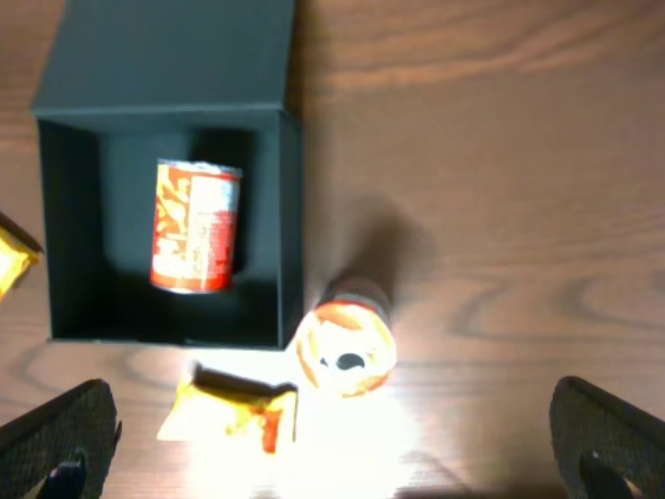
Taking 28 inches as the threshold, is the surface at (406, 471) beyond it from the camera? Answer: No
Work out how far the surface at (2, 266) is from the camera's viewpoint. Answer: Approximately 16.5 inches
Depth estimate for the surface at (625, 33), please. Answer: Approximately 14.3 inches
